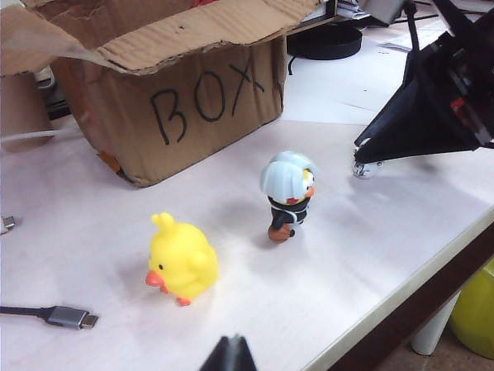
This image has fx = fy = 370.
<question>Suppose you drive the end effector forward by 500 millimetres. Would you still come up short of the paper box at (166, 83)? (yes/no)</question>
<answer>no</answer>
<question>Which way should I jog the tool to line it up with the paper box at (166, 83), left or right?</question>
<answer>left</answer>
